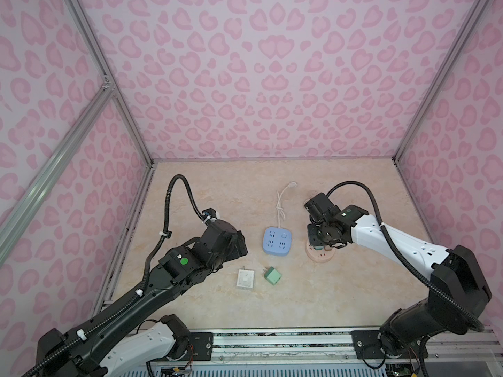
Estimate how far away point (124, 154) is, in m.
1.080
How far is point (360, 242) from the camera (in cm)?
56.7
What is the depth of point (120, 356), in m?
0.507
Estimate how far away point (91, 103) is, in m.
0.854
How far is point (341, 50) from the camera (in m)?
0.895
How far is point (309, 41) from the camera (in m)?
0.875
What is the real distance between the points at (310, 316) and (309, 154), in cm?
71.8
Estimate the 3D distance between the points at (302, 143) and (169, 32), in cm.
68.2
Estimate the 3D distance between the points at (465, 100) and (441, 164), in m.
0.239
